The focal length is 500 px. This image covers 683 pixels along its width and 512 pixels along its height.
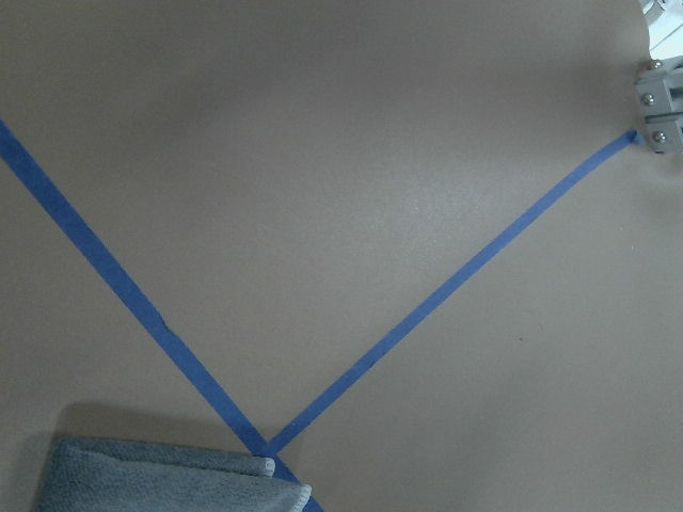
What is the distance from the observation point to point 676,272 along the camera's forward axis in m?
0.430

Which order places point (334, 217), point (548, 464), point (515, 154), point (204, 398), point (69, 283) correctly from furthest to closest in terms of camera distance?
point (548, 464) > point (515, 154) > point (334, 217) > point (204, 398) > point (69, 283)

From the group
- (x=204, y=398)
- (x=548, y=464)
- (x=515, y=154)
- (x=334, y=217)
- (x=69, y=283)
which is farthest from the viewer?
(x=548, y=464)

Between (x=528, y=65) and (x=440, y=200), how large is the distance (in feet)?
0.378

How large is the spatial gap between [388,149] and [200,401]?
0.183 metres

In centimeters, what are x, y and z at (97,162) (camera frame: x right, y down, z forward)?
(-11.8, -4.6, 23.9)

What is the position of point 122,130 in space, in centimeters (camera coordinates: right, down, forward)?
(-10.7, -6.2, 24.2)

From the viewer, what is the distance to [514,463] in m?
0.378

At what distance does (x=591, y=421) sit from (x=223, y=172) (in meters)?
0.355

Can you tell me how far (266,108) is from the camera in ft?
0.886

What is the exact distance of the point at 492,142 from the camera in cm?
33.5

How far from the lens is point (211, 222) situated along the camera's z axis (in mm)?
265

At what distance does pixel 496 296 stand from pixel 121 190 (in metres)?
0.251

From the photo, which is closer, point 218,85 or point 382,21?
point 218,85

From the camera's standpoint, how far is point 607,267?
39.4 centimetres

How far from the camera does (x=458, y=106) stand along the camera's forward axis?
32.0 centimetres

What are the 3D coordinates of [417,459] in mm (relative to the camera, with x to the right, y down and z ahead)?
(52, 138, 340)

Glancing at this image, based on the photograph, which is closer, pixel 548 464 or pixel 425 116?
pixel 425 116

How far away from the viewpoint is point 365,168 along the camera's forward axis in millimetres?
299

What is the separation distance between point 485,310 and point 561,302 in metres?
0.074

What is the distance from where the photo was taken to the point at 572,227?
37.5cm

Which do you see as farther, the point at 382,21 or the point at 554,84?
the point at 554,84

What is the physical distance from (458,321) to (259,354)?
140 mm
